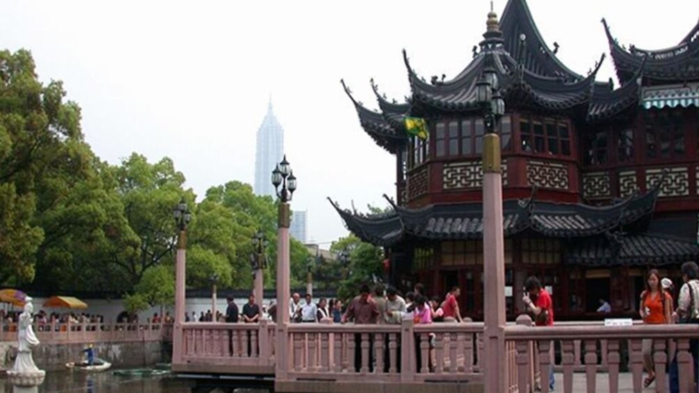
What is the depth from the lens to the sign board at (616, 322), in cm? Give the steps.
Edges: (603, 322), (633, 322)
True span across the view ≈ 36.7 cm
Apparent span = 633 - 603 = 30 px
Focal length ≈ 910 px
Distance = focal length × true span / apparent span = 910 × 36.7 / 30 = 1113.2 cm
